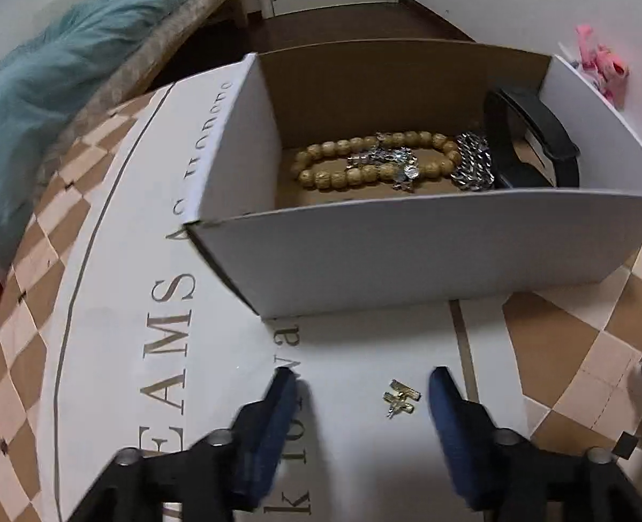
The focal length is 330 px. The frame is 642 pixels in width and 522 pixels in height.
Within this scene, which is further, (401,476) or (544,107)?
(544,107)

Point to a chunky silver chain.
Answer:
[474, 166]

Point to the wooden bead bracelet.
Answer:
(338,160)

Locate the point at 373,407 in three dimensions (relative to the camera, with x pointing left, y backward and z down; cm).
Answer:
(-2.0, -11.9, 5.7)

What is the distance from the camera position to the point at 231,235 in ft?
0.296

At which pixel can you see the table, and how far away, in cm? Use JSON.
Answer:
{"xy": [370, 487], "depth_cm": 10.2}

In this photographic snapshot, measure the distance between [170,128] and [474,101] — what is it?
0.244m

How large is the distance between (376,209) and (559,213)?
6.0 cm

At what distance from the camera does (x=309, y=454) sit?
0.113 metres

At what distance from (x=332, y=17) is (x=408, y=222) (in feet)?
7.043

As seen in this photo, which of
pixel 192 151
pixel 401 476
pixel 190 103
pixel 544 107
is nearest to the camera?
pixel 401 476

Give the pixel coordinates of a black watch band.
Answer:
(530, 134)

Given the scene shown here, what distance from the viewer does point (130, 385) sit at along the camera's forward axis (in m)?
0.138

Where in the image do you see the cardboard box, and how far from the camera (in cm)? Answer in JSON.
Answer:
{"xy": [434, 251], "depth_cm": 10.2}

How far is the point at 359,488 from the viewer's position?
0.103 m

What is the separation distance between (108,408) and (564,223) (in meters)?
0.218

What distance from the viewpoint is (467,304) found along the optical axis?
0.444 ft

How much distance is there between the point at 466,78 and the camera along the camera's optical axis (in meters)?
0.158

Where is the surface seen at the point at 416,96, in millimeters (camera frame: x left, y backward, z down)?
(-53, -171, -99)

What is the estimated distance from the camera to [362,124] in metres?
0.189

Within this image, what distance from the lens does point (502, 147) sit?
0.532 feet

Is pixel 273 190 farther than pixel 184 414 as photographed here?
Yes
